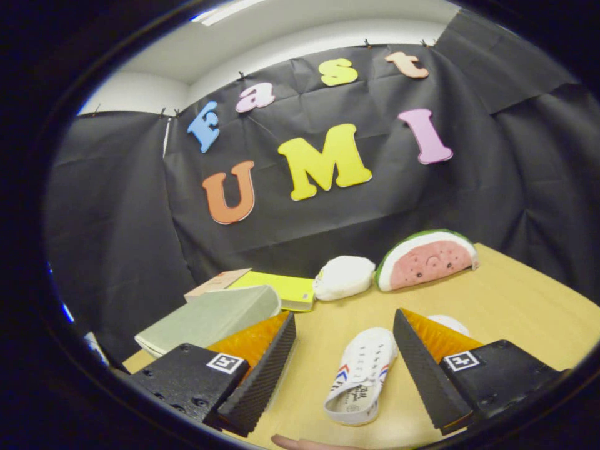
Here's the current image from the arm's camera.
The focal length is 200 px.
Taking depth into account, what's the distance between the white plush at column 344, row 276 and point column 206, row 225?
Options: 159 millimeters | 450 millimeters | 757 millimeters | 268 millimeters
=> 757 millimeters
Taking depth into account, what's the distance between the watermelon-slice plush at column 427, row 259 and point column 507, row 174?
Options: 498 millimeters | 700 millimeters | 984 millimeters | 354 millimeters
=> 700 millimeters
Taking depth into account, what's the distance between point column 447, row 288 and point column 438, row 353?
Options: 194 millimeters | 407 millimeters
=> 407 millimeters
